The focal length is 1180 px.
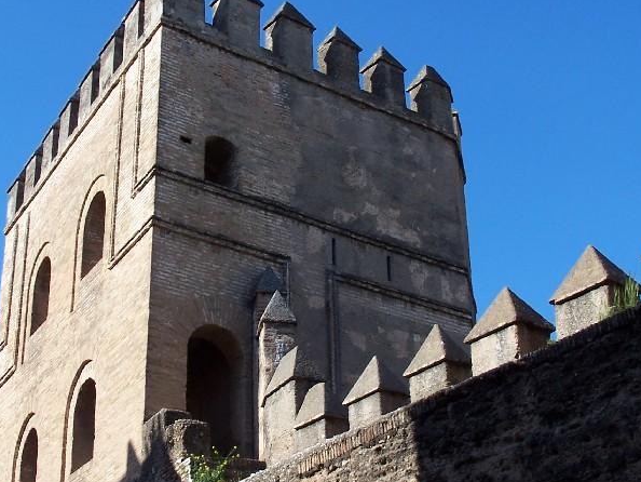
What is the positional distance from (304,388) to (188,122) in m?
4.10

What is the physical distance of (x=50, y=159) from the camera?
57.6ft

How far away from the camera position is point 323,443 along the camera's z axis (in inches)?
365

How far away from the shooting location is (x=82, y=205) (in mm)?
15718

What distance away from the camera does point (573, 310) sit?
838 centimetres

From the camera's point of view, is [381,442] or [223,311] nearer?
[381,442]

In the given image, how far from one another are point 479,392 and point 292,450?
369 cm

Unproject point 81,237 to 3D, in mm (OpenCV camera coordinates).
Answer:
(-3150, -50, 15488)

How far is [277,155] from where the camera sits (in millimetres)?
14987

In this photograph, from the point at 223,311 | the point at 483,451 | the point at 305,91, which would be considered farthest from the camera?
the point at 305,91

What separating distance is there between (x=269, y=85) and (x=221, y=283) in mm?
3190

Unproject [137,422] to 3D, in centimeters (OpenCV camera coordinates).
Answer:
(-191, 189, 1227)

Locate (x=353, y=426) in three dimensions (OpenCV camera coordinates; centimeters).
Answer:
(29, 162, 1038)

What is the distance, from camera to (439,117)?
17.3 m

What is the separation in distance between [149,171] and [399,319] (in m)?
3.73

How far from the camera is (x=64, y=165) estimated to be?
1693 cm

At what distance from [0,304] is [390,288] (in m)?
6.54

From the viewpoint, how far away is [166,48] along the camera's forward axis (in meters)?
14.6

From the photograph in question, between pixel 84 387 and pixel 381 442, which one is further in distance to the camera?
pixel 84 387

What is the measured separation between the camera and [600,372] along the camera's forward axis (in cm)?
720

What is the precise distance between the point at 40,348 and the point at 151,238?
3678 mm

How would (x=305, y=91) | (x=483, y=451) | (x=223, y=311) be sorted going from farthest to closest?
(x=305, y=91)
(x=223, y=311)
(x=483, y=451)
